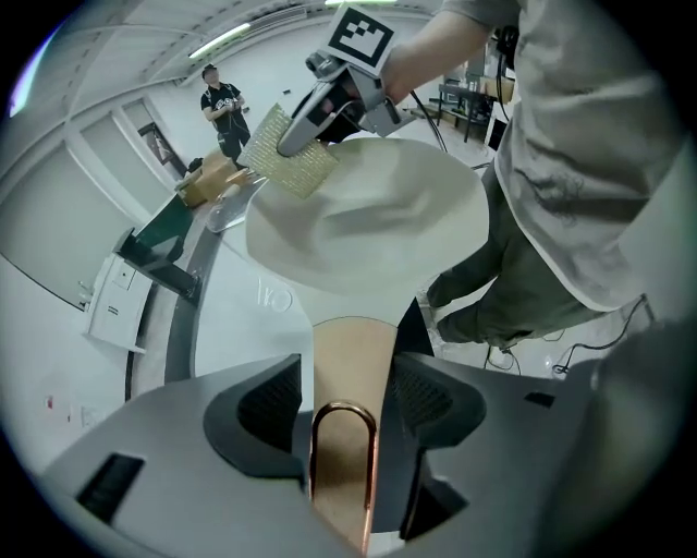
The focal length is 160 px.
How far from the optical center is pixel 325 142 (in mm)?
211

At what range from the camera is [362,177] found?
293mm

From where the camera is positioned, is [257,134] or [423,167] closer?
[257,134]

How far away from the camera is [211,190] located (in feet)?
6.745

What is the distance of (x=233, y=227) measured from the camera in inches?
13.90

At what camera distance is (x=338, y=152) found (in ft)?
0.890

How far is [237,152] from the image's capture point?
6.086 ft

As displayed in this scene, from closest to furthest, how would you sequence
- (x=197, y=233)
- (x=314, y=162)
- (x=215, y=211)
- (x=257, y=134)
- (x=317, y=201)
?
(x=257, y=134) < (x=314, y=162) < (x=317, y=201) < (x=215, y=211) < (x=197, y=233)

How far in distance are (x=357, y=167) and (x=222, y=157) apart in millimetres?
3259

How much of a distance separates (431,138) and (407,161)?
3.040 meters

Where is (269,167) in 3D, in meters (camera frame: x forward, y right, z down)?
(0.190, -0.107, -0.148)

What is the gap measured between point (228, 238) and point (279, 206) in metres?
0.231

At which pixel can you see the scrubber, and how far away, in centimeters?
(290,153), 17.6 centimeters

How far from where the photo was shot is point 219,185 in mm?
2031

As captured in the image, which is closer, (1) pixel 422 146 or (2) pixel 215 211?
(1) pixel 422 146

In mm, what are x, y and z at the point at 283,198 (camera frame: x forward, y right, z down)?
(255, -108, -130)

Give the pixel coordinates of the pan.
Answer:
(371, 218)

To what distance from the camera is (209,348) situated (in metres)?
0.238

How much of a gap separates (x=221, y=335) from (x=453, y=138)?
388.3cm
